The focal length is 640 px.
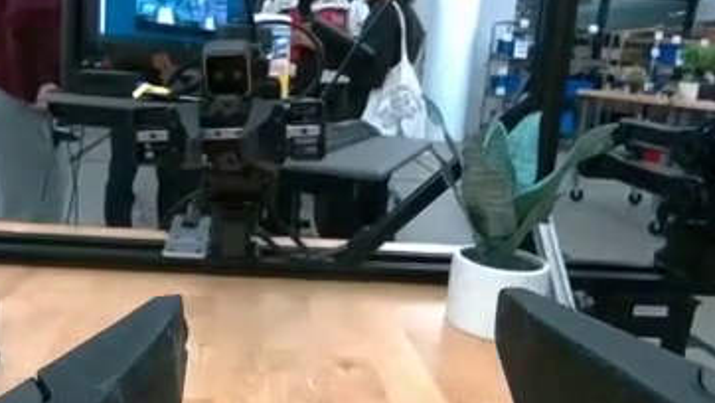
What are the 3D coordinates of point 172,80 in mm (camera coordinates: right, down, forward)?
(-429, -281, 1439)

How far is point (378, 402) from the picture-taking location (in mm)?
508

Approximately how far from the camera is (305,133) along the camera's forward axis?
612 millimetres

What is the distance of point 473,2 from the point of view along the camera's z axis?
5.415 metres

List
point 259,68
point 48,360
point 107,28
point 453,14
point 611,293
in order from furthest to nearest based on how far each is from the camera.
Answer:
1. point 453,14
2. point 107,28
3. point 611,293
4. point 259,68
5. point 48,360

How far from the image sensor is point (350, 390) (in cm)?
52.4

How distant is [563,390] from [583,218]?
4.839 m

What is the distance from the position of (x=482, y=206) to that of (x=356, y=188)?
58.0cm

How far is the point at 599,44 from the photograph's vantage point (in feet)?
18.342

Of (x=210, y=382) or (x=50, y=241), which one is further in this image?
(x=50, y=241)

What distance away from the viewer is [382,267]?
0.790m

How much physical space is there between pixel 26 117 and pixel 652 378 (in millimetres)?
1719

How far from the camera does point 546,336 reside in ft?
0.307

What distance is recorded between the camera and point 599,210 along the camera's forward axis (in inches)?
195.10

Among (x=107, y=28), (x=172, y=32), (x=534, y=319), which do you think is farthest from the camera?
(x=172, y=32)

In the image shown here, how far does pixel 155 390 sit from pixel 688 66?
19.321 ft

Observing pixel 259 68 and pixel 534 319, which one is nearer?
pixel 534 319

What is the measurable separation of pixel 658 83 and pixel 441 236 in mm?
4978

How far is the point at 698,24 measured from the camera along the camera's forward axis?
5736 mm

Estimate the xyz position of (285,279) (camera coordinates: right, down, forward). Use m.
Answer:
(-0.088, 0.093, 0.758)

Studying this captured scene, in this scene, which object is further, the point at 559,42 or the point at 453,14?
the point at 453,14

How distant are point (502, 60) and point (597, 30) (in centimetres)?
84.3

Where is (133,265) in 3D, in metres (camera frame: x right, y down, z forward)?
(-0.266, 0.076, 0.732)
